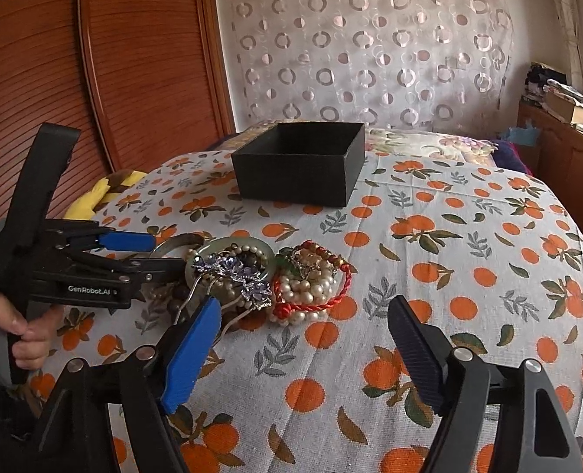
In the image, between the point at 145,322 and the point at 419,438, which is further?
the point at 145,322

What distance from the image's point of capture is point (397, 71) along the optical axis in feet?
5.295

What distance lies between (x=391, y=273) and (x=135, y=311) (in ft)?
0.683

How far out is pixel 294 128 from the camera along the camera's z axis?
0.356 meters

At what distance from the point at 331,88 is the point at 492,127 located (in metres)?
1.348

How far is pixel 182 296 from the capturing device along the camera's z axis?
0.618 ft

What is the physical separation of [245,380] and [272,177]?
7.87 inches

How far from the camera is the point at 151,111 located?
912 mm

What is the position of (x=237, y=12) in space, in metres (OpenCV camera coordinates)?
(-0.494, -1.901, 1.647)

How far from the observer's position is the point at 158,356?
0.070 metres

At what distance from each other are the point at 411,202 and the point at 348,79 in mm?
1959

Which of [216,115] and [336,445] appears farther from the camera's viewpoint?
[216,115]

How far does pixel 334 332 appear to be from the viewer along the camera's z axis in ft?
0.522

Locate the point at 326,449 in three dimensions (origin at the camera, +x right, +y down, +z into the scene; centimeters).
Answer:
(1.6, 10.7, 10.1)

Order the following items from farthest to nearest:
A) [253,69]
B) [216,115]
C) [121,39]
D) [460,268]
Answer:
1. [253,69]
2. [216,115]
3. [121,39]
4. [460,268]

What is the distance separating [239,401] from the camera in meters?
0.129

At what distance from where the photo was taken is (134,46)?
2.340 feet
